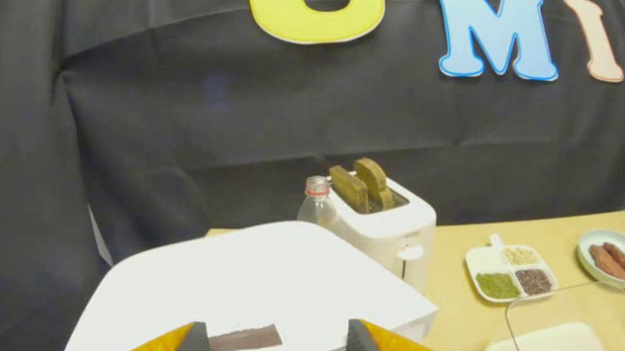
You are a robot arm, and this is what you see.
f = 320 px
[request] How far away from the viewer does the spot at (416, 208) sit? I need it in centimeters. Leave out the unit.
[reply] 44.5
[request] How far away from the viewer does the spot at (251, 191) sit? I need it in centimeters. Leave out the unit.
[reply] 70.1
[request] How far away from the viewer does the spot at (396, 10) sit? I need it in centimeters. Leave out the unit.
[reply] 55.7
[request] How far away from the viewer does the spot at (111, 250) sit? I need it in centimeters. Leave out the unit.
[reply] 74.3
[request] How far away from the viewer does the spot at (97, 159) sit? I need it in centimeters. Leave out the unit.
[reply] 65.2
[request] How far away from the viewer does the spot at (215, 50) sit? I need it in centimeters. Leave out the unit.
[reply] 58.2
